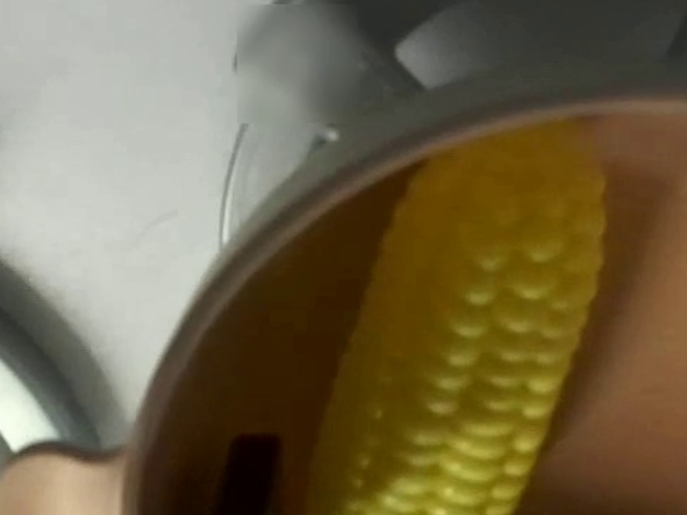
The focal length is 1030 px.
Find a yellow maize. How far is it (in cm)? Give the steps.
Location: (473, 315)
Edge pixels: (351, 335), (552, 406)
Size in pixels = sqrt((552 - 351)**2 + (406 - 335)**2) = 213 px
Physical size ~ 3.0 cm
Depth = focal length * physical size / size in pixels = 1030 * 3.0 / 213 = 14.5 cm
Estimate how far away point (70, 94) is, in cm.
18.3
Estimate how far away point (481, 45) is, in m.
0.167
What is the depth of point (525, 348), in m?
0.137
